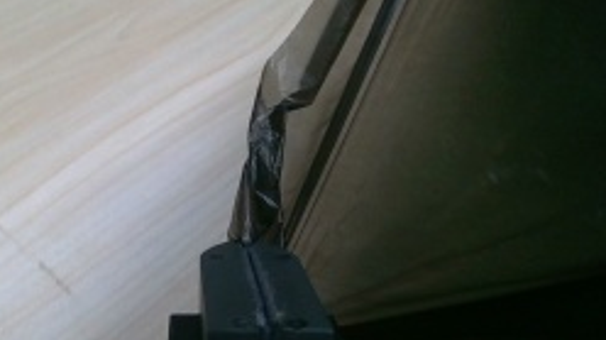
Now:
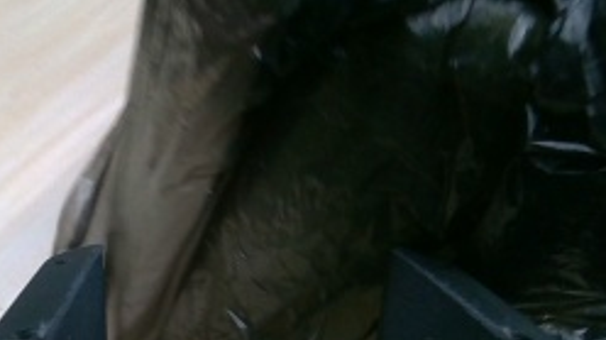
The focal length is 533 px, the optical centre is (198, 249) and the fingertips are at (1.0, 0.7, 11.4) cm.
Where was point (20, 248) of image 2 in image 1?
[104, 221]
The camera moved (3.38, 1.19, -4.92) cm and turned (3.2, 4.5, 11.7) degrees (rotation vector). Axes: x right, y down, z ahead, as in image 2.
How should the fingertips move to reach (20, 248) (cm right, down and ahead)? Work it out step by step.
In image 1: (104, 221)
Lens distortion: small
Without the rotation = (104, 221) rotated by (-3.2, -4.5, -11.7) degrees = (60, 275)
Disparity in x = 60 − 20 = 40 px
Pixels from centre = 60 − 198 = -138 px
Depth = (focal length × move right − pixels from centre × move ahead) / disparity = (533 × 3.38 − (-138) × (-4.92)) / 40 = (1801.54 − 678.96) / 40 = 1122.58 / 40 = 28.1 cm
Right of the camera = (x − centre x) × depth / focal length = (20 − 198) × 28.1 / 533 = -9.4 cm
Down from the camera = (y − centre y) × depth / focal length = (248 − 249) × 28.1 / 533 = -0.1 cm
Offset = (right, down, depth) − fingertips = (-9.4, -0.1, 28.1) − (1.0, 0.7, 11.4) = (-10.4, -0.8, 16.7) cm
Between the fingers? no
